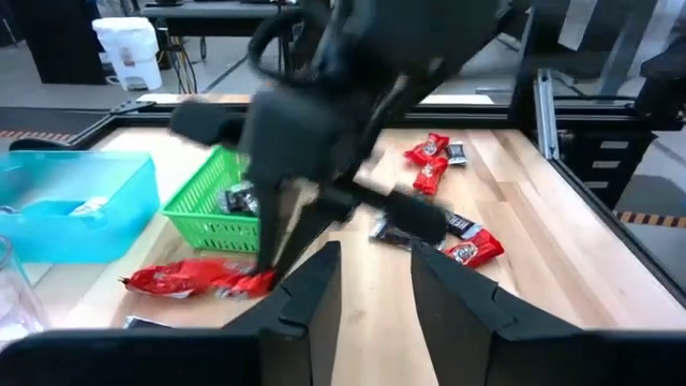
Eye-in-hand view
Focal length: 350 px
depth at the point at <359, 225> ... 40 cm
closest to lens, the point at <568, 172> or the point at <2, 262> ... the point at <2, 262>
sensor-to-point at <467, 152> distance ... 54 cm
